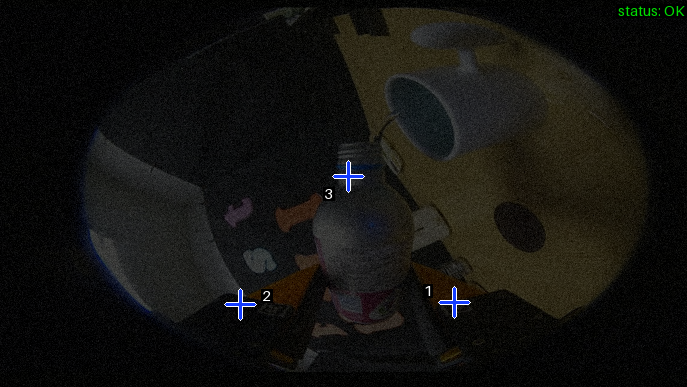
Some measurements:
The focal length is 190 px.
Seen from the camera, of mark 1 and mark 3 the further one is mark 3.
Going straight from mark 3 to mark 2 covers 9.6 cm.
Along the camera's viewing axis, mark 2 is 6.9 cm out.
